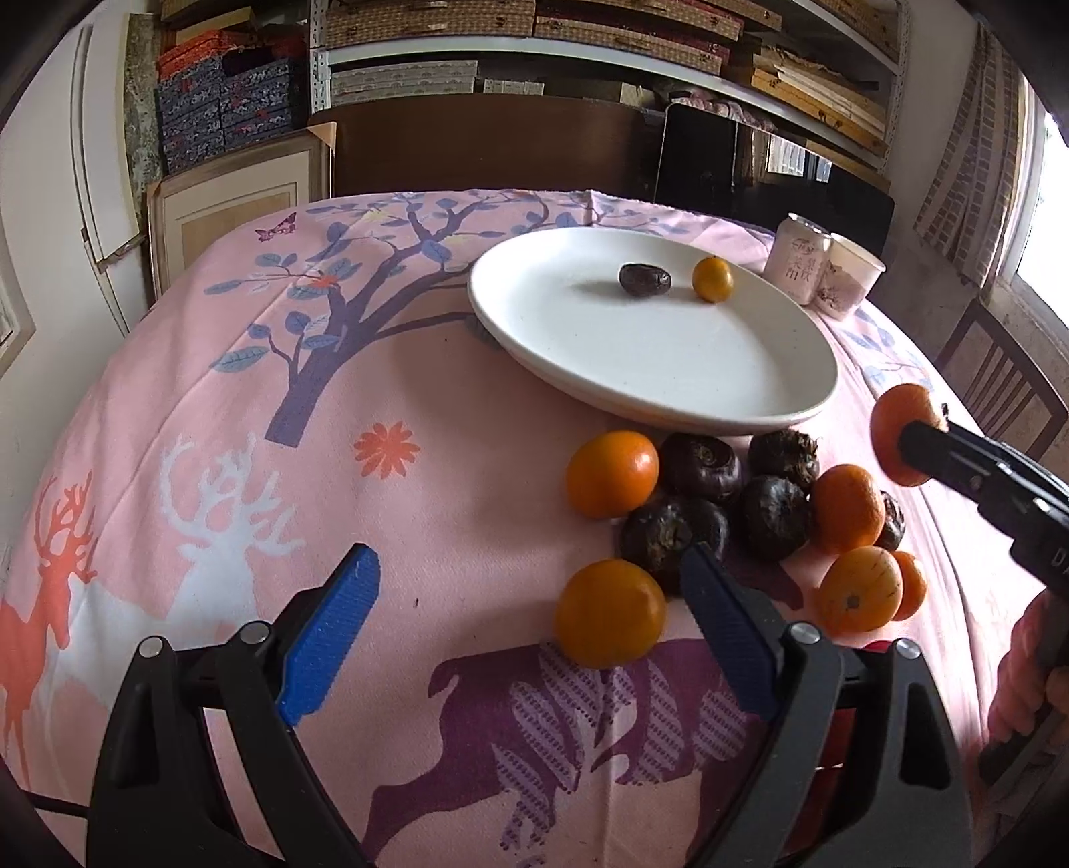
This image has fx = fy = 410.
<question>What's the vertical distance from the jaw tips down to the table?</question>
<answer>3.0cm</answer>
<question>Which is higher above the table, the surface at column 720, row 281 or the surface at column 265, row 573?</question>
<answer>the surface at column 720, row 281</answer>
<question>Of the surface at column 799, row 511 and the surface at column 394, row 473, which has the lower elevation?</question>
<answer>the surface at column 394, row 473</answer>
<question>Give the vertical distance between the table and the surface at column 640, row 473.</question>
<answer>2.8cm</answer>
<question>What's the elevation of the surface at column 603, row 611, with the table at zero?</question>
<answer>3.1cm</answer>
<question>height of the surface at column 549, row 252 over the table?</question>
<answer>1.7cm</answer>
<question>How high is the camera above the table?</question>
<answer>15.1cm</answer>
